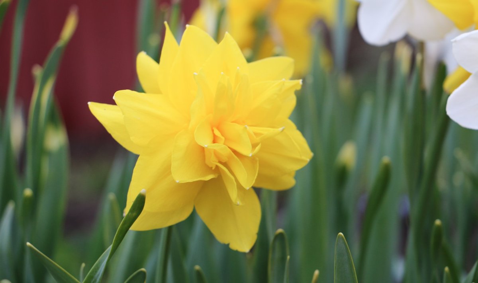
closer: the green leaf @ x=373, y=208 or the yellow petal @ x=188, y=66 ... yellow petal
